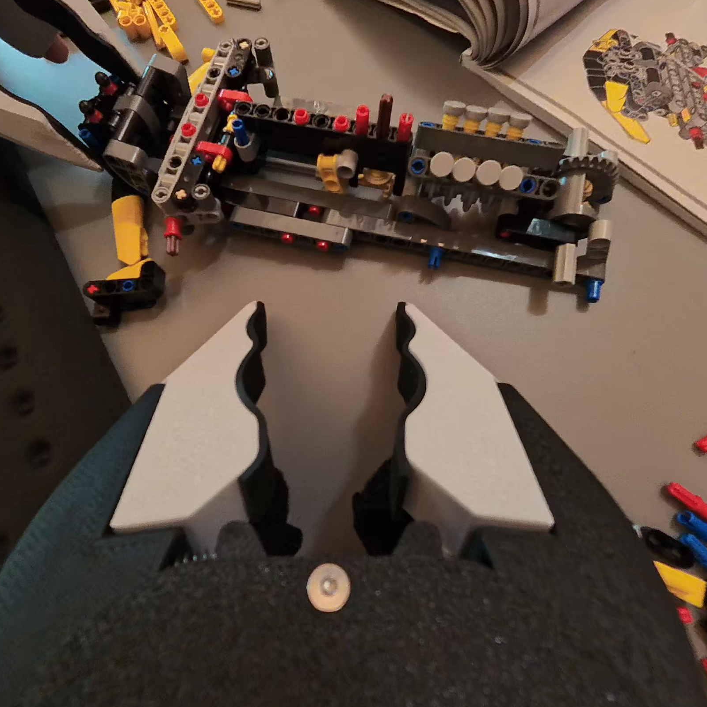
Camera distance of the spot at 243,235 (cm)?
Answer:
16.6 centimetres.
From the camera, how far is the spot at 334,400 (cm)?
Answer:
14.7 centimetres.
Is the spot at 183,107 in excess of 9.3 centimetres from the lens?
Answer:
Yep.
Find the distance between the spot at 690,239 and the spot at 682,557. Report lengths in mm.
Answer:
125 millimetres.
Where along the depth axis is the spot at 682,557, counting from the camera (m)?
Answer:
0.126 metres.
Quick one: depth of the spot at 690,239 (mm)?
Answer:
157 millimetres.
